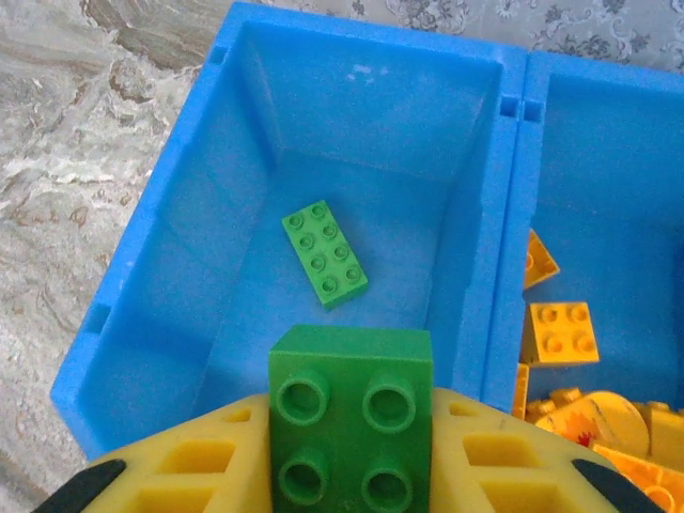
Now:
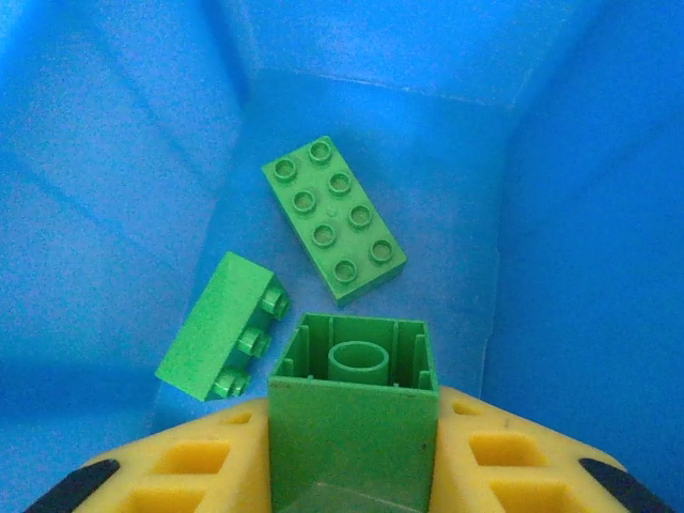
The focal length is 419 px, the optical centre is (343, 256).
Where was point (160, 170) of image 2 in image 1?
[222, 222]
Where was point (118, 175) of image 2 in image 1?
[203, 227]
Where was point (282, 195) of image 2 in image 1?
[293, 237]
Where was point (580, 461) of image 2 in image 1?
on the gripper
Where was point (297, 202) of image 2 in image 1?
[301, 242]
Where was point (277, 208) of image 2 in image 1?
[289, 243]
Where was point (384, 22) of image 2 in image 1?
[359, 131]
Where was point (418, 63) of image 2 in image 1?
[383, 153]
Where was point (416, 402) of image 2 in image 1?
moved
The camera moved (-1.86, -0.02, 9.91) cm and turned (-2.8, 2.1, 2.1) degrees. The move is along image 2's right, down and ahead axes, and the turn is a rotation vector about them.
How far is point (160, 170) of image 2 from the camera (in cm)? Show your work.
Match in image 1: (222, 222)
Lens distortion: small
With the camera's turn undone = (222, 222) rotated by (2.8, -2.1, -2.1) degrees = (203, 206)
Parallax in x = 203 − 160 = 43 px
Pixels from centre = 203 − 343 = -140 px
Depth = (focal length × move right − pixels from centre × move ahead) ÷ parallax = (419 × (-1.86) − (-140) × 9.91) ÷ 43 = (-779.34 − (-1387.4)) ÷ 43 = 608.06 ÷ 43 = 14.1 cm
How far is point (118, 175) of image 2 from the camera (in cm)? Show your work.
Match in image 1: (203, 227)
Lens distortion: small
With the camera's turn undone = (203, 227) rotated by (2.8, -2.1, -2.1) degrees = (184, 211)
Parallax in x = 184 − 118 = 66 px
Pixels from centre = 184 − 343 = -159 px
Depth = (focal length × move right − pixels from centre × move ahead) ÷ parallax = (419 × (-1.86) − (-159) × 9.91) ÷ 66 = (-779.34 − (-1575.69)) ÷ 66 = 796.35 ÷ 66 = 12.1 cm
